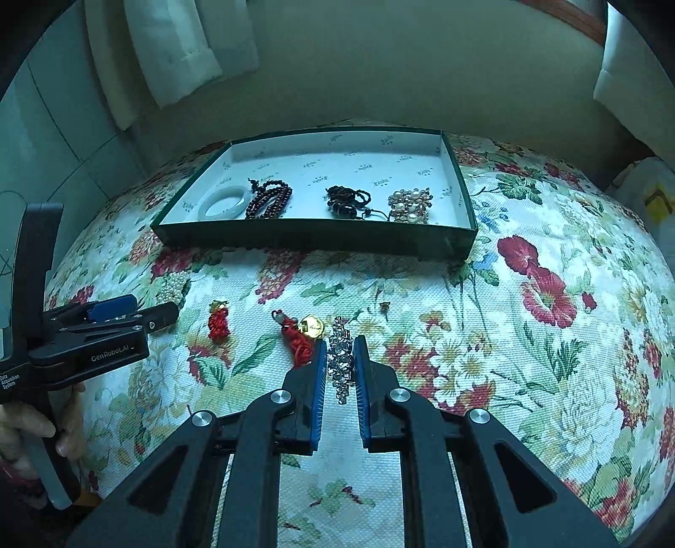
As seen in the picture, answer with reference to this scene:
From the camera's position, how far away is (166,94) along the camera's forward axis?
28.8 centimetres

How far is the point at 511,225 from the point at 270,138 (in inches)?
13.68

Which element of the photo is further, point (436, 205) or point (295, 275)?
point (436, 205)

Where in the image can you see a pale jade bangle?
[226,202]

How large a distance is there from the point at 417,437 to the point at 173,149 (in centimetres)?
87.0

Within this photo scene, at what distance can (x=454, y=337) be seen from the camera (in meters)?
0.161

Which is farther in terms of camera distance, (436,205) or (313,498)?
(436,205)

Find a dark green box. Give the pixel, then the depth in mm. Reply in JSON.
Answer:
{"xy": [312, 240], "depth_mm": 214}

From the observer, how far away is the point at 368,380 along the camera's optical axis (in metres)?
0.084

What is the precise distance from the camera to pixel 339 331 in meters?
0.131

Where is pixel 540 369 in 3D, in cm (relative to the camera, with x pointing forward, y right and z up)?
(13.4, 14.1, -6.2)

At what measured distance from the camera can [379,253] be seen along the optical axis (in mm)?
212

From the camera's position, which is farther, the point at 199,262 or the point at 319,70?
the point at 319,70

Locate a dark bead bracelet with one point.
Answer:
(348,200)

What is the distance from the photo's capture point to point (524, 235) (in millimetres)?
208

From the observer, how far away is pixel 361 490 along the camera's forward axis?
0.110 metres

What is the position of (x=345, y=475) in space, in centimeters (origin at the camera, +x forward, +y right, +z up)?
(11.7, 0.3, -11.0)

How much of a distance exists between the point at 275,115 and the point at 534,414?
663 mm

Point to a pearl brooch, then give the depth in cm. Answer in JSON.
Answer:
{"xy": [409, 205], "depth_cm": 22.7}

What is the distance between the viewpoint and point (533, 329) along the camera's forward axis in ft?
0.501

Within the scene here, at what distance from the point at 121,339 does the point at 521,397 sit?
250mm
